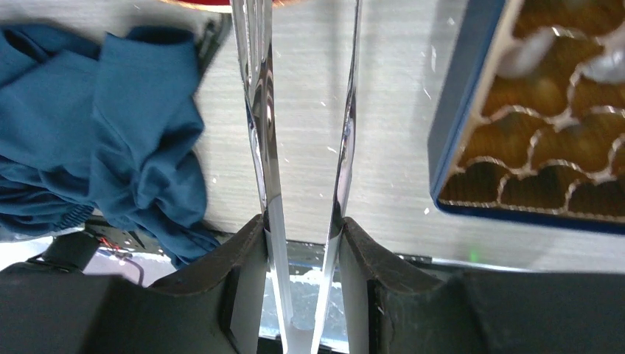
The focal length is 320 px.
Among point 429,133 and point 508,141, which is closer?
point 508,141

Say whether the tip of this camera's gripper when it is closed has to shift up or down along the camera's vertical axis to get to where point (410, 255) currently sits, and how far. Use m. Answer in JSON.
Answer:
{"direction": "down", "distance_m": 0.078}

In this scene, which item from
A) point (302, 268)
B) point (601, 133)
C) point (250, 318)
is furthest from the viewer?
point (302, 268)

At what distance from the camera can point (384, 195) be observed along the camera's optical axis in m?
0.326

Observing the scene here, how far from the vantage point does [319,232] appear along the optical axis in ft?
1.339

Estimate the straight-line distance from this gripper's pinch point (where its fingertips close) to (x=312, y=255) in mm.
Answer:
322

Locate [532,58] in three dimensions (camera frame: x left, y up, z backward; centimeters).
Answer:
(-11.9, 6.5, -16.8)

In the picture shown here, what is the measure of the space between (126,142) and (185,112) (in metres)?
0.068

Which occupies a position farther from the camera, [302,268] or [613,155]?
[302,268]

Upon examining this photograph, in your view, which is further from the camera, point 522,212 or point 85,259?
point 85,259

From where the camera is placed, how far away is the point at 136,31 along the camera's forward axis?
226 mm

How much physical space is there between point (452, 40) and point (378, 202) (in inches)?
7.01

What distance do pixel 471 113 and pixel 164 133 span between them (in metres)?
0.247

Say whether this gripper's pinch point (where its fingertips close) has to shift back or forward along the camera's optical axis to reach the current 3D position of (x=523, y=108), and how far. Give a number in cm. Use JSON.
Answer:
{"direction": "forward", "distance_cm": 2.0}

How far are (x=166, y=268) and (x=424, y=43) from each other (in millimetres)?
594

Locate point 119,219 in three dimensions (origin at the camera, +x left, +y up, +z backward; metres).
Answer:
(0.255, -0.052, -0.427)

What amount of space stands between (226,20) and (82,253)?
48.0cm

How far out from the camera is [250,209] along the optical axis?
15.54 inches

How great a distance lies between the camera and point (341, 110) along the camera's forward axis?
0.255 m

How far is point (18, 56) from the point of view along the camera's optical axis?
0.238 metres

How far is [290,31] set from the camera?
21.3 cm

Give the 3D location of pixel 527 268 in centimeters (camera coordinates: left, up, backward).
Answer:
(-26.4, -10.6, -38.1)

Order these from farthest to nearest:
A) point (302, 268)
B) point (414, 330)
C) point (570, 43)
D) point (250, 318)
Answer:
point (302, 268), point (570, 43), point (250, 318), point (414, 330)

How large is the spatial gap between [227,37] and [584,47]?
203 millimetres

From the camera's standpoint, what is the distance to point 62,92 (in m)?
0.250

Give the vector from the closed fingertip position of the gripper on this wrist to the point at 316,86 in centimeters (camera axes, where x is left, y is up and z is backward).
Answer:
(-0.9, 9.0, -9.3)

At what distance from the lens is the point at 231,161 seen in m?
0.332
